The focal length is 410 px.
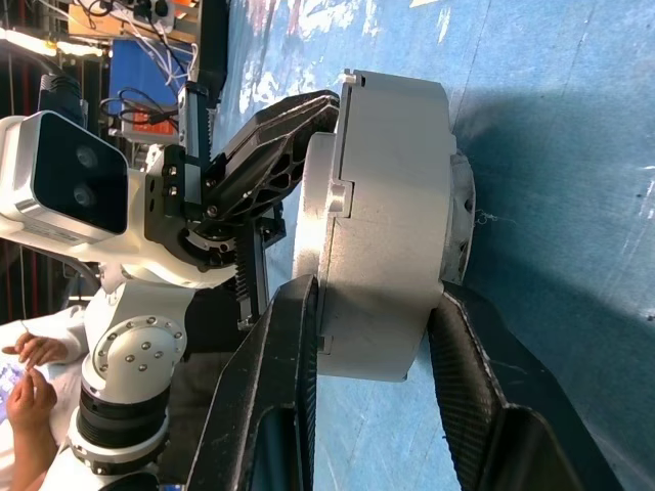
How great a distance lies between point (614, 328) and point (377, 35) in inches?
6.54

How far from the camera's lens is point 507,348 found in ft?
0.219

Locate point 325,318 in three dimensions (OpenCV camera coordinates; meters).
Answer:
(0.001, 0.016, 0.091)

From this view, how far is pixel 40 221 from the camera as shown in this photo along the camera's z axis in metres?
0.139

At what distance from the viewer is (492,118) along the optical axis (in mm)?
123

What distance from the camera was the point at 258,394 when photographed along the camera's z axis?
6.1 cm

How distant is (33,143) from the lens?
134mm

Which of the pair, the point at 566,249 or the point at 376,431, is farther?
the point at 376,431

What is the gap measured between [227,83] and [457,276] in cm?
65.0

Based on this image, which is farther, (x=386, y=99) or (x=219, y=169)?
(x=219, y=169)

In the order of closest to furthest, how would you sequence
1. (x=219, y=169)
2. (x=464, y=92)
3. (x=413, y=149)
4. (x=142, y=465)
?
(x=413, y=149) → (x=464, y=92) → (x=219, y=169) → (x=142, y=465)

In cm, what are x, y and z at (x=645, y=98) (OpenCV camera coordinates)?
(6.7, -3.1, 8.3)

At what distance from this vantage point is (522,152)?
112 mm

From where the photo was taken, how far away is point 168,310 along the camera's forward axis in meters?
0.237

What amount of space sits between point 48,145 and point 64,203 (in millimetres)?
20

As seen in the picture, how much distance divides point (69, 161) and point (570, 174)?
160 mm

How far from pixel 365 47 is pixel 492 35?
3.74 inches

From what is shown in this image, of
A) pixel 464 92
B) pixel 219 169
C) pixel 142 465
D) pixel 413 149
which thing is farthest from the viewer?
pixel 142 465

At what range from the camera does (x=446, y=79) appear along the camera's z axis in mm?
143

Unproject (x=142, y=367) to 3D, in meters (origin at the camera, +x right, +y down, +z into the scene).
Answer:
(-0.110, 0.073, 0.246)

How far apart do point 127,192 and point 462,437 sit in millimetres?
153

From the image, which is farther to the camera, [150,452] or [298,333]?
[150,452]

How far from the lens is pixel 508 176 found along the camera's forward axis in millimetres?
116
